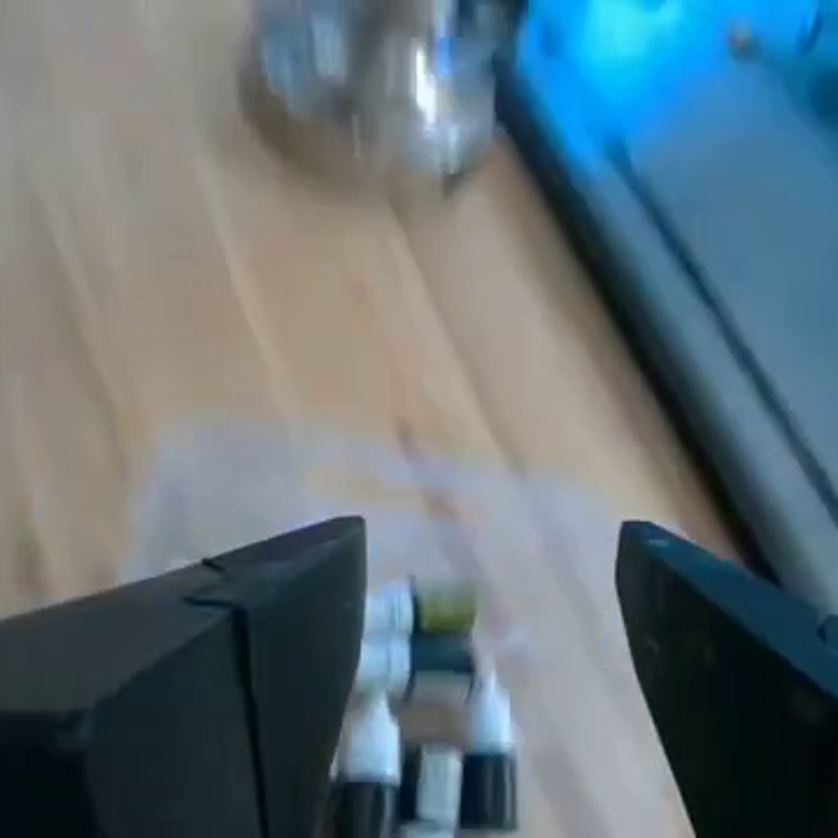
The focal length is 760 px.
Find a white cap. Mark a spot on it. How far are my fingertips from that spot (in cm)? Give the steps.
Where the fingertips would meet: at (506, 552), depth ≈ 10.9 cm
White cap: at (373, 743), depth ≈ 21.9 cm
Forward = object depth - fingertip depth = 21.9 - 10.9 = 11.0 cm
Right of the fingertips ≈ -2.8 cm
Down from the fingertips ≈ 7.4 cm
Total distance = √(forward² + right² + down²) = √(11.0² + (-2.8)² + 7.4²) = 13.5 cm
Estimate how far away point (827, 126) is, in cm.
259.9
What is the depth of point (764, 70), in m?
2.614
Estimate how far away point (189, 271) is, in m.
0.302
